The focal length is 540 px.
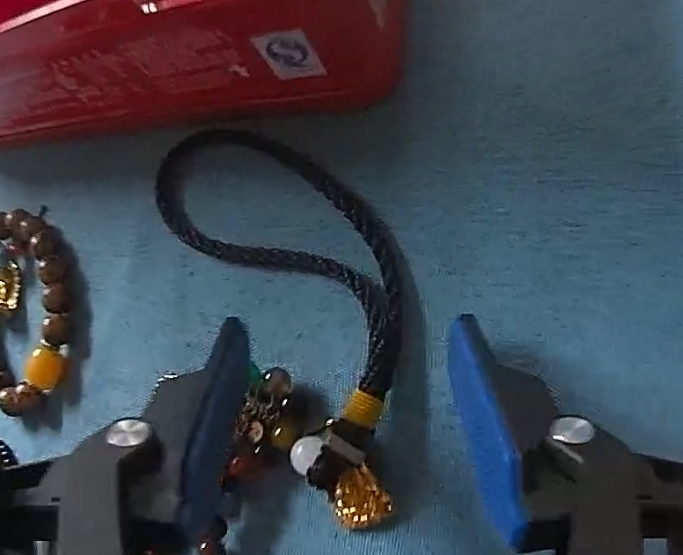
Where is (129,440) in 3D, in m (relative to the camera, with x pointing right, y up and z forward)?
(-0.032, -0.026, 0.077)

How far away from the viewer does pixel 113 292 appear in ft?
0.564

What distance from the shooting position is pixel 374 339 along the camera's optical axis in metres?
0.136

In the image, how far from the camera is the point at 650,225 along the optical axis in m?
0.122

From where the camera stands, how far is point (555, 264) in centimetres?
12.9

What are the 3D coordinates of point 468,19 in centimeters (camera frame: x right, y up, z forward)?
(4.0, 8.0, 15.3)

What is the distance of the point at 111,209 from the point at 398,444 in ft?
0.414

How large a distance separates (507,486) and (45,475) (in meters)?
0.072

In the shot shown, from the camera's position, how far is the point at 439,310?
0.136 meters

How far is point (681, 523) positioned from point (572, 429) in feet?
0.084

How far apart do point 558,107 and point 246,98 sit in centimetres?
9.2

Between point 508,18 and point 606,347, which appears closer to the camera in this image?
point 606,347

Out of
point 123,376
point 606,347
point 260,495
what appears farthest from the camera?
point 123,376

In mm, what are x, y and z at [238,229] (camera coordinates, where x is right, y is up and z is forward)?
(-31, 14, 161)

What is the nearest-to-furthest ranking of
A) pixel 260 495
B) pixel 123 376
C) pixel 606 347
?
1. pixel 606 347
2. pixel 260 495
3. pixel 123 376

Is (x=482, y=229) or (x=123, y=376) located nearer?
(x=482, y=229)

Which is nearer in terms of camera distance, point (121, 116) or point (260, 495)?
point (260, 495)

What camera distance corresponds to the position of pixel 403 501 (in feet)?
0.421

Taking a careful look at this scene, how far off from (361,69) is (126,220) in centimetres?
9.7

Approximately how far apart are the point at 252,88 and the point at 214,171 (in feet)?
0.106

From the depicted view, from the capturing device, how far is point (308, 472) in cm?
12.6

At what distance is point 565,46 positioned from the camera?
140mm

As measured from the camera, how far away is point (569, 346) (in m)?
0.124
